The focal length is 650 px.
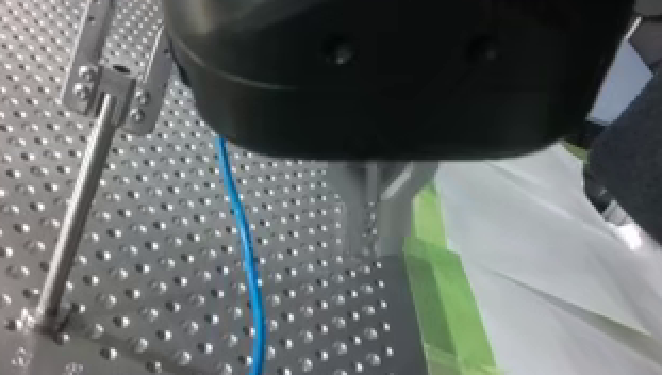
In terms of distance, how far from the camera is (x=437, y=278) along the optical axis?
44.6cm

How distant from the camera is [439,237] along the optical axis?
1.636ft

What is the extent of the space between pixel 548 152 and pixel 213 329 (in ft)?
2.152

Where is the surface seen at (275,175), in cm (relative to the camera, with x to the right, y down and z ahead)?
(-4.0, -0.8, 46.7)

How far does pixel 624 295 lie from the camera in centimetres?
59.4

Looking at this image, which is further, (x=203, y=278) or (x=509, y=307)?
(x=509, y=307)

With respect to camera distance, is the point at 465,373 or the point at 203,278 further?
the point at 465,373

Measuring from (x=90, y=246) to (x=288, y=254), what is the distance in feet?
0.382

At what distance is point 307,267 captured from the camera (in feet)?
1.289

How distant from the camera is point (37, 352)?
0.260 meters

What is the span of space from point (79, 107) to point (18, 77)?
23.7 cm

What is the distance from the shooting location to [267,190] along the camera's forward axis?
0.447 meters

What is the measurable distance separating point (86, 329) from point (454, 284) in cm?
25.6

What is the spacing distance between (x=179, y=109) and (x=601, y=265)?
0.429 m

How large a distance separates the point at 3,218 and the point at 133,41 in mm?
278

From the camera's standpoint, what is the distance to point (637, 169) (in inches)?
32.08

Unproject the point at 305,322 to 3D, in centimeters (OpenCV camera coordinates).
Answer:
(-1.4, 7.3, 34.6)

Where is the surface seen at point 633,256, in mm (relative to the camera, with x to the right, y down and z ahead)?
(335, 77, 721)

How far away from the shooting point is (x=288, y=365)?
314 millimetres

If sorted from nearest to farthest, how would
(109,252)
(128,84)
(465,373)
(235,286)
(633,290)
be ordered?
(128,84)
(109,252)
(235,286)
(465,373)
(633,290)

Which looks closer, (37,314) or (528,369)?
(37,314)

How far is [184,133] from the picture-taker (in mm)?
461

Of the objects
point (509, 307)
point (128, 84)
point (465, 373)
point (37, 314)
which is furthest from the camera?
point (509, 307)
